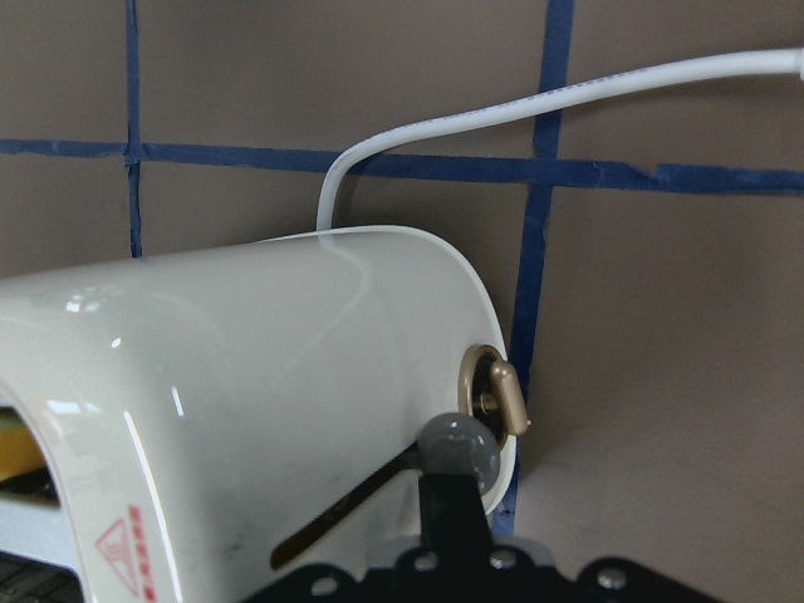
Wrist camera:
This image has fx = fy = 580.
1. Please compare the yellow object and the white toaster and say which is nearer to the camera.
the white toaster
